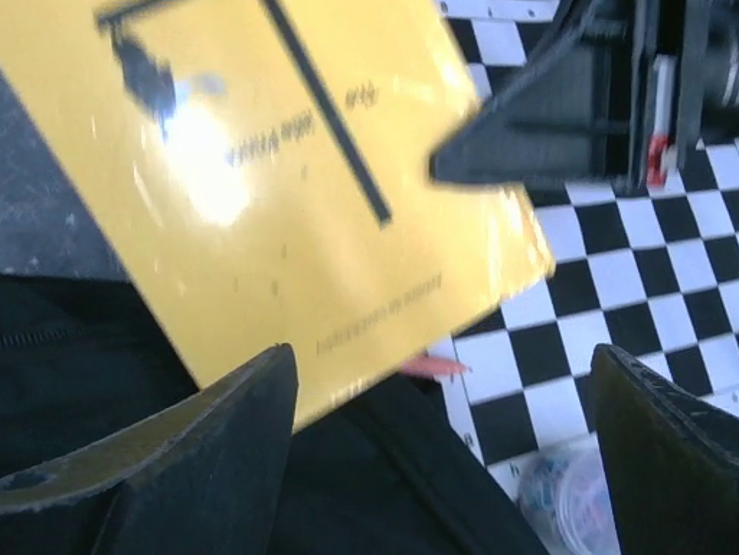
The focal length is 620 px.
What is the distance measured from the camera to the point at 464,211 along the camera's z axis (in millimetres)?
253

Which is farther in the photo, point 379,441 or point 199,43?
point 379,441

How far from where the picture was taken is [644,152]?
9.19 inches

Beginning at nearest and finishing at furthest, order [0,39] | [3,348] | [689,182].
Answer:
[0,39], [3,348], [689,182]

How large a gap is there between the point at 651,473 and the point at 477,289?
0.159m

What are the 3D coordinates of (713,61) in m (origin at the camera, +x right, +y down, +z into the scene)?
(0.138, -0.087, 0.233)

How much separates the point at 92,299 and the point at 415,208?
163mm

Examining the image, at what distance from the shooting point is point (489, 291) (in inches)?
10.15

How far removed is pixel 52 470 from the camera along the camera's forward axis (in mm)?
86

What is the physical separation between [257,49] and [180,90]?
0.100 feet

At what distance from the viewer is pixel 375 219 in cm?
24.6

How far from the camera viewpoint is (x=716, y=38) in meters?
0.233

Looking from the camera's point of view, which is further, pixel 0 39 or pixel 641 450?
pixel 0 39

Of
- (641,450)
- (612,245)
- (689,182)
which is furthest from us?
(689,182)

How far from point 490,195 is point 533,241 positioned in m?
0.028

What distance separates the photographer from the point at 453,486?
29.9cm

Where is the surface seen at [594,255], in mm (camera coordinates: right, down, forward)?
(153, -15, 408)

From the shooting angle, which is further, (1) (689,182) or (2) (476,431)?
(1) (689,182)

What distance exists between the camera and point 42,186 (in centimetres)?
32.8

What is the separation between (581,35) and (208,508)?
0.705ft

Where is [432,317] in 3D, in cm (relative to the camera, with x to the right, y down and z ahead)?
(2.7, 1.7, 25.4)

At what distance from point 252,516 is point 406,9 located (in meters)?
0.195

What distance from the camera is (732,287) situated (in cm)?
43.5
